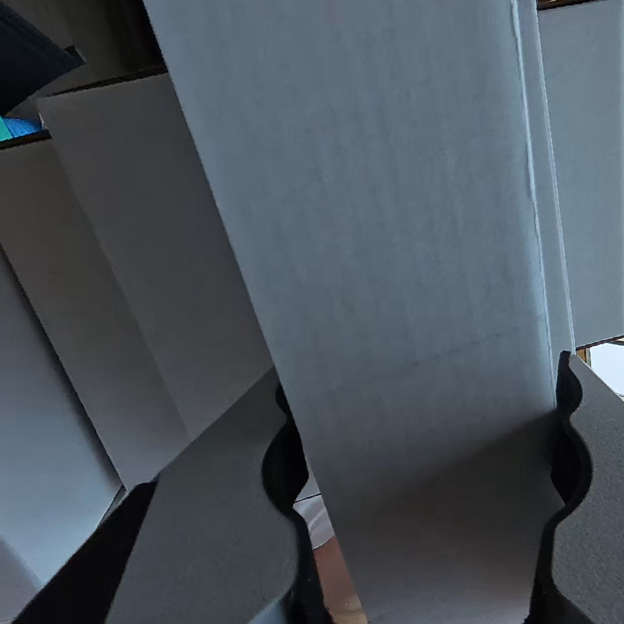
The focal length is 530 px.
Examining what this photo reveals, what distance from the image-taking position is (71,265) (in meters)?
0.243

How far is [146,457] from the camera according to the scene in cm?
25.3

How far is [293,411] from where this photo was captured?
3.93 inches

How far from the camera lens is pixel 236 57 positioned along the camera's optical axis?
0.086 metres

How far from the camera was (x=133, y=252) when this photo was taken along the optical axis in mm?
193

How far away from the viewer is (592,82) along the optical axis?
21.3 centimetres

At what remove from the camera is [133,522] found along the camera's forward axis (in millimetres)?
87

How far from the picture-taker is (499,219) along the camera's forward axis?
89 millimetres

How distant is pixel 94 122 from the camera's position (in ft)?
0.610

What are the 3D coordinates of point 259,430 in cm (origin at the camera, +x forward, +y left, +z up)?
(10.6, 0.9, -2.5)
